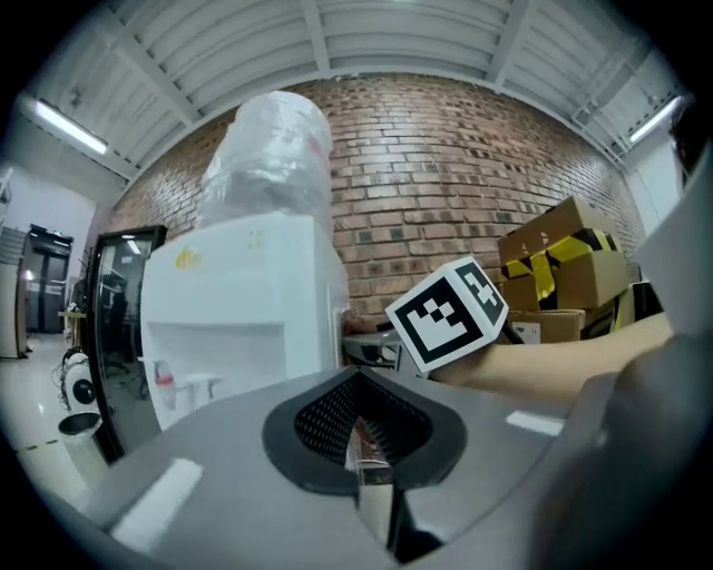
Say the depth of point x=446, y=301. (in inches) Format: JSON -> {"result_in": 4.4}
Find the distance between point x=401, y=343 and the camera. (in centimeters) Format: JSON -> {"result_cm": 13.5}
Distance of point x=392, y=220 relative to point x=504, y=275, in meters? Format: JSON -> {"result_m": 0.408}
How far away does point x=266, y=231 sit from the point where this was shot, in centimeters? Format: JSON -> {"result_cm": 13.8}
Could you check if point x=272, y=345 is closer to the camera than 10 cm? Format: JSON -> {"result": false}
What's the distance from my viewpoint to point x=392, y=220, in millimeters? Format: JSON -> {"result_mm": 567}
